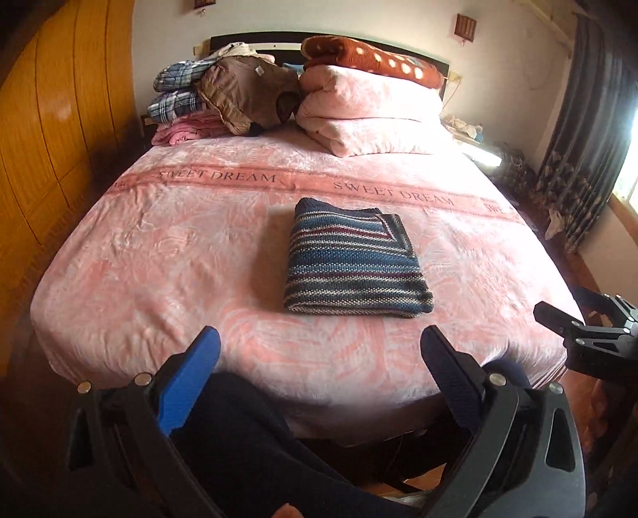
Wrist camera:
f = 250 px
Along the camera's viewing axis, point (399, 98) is 75.0 centimeters out.
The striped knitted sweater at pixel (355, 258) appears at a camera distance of 41.8 centimeters.
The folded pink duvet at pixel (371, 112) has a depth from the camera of 77.2 centimeters.
